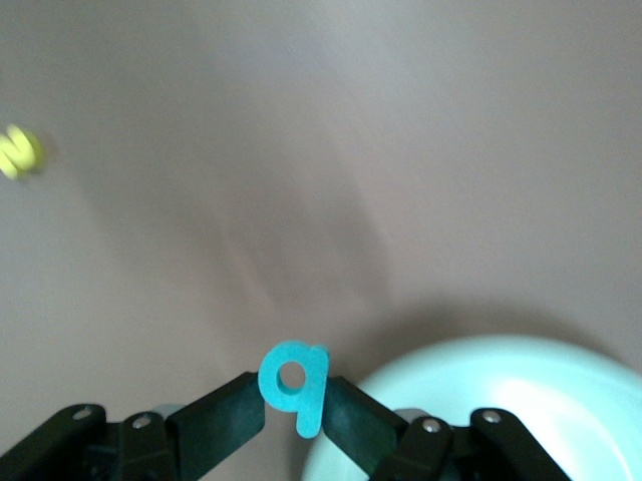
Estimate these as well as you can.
[INFO] green plate (x, y): (522,401)
[INFO] point (289,138) observed depth (mm): 201
